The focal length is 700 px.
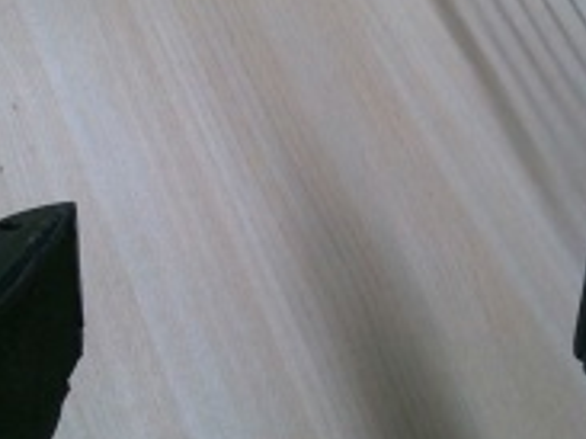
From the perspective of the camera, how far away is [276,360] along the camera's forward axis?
166 mm

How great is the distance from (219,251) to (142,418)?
0.144 ft

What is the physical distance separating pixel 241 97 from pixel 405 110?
0.134 ft

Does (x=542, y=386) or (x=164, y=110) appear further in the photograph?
(x=164, y=110)

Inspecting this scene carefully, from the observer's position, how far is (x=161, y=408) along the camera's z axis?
0.168m

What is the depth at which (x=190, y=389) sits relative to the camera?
16.8cm

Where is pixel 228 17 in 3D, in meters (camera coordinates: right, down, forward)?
(-0.017, -0.053, 0.180)

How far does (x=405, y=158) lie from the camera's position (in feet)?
0.554

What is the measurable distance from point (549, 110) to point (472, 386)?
0.067 meters

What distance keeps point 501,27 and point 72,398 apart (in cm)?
13.9

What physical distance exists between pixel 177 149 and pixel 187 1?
4.0cm

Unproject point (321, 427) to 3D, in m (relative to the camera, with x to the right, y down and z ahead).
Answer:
(0.006, 0.048, 0.163)

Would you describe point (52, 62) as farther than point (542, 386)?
Yes

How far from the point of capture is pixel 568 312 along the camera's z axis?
0.524 feet

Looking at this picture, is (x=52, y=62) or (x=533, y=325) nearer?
(x=533, y=325)

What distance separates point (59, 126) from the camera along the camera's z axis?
0.596 ft

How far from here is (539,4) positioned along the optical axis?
6.68 inches

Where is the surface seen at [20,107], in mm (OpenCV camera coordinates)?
(-74, -30, 184)

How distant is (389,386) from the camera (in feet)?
0.532

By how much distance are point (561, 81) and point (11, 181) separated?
0.141m

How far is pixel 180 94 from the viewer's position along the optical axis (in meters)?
0.178
